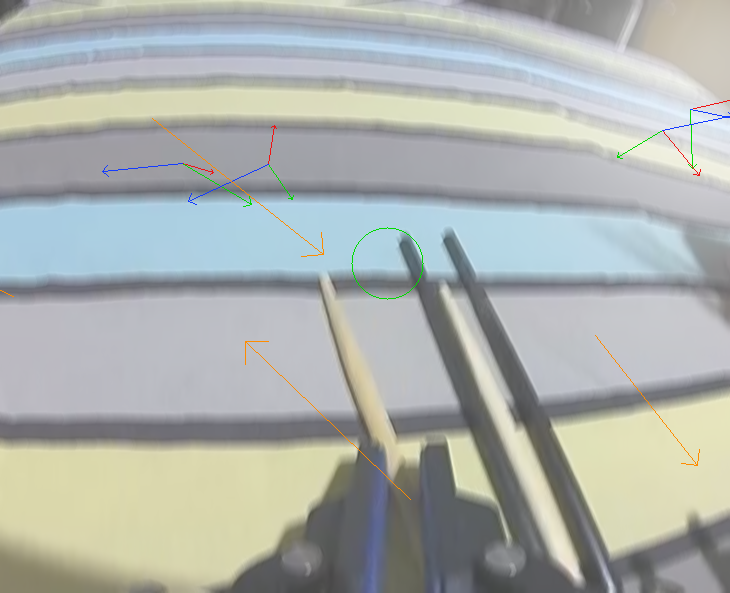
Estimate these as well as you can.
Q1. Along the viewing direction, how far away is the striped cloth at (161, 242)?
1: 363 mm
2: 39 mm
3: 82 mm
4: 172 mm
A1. 4

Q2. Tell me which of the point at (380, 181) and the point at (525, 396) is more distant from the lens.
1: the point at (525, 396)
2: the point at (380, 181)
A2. 2

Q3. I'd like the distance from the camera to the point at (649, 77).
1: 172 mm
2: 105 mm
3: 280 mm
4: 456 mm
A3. 4

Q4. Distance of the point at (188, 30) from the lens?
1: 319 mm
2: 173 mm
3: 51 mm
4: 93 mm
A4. 1

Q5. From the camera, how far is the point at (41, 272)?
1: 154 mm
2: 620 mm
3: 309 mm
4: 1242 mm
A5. 1

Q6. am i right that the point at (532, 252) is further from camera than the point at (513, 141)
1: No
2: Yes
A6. 1

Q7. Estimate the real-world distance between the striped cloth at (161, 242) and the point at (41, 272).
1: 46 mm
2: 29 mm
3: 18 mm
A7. 1

